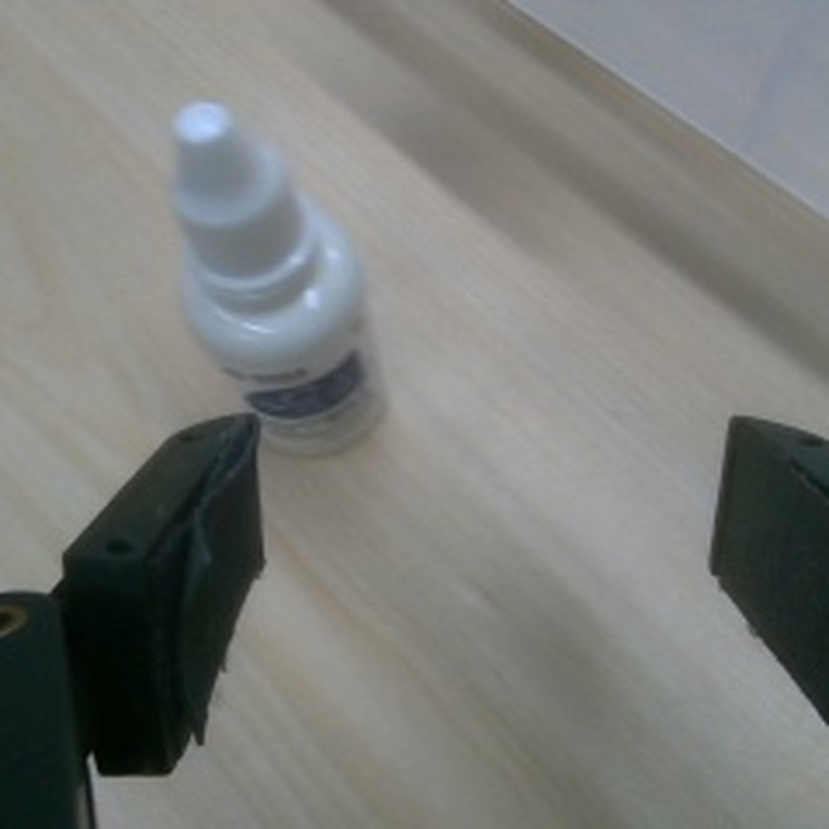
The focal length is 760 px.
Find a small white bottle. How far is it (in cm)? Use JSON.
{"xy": [275, 275], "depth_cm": 11.2}
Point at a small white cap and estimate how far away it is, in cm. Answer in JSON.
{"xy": [237, 206], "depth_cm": 10.2}
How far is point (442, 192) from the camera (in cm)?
18.5
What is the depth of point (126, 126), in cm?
19.9
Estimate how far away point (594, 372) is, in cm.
16.6
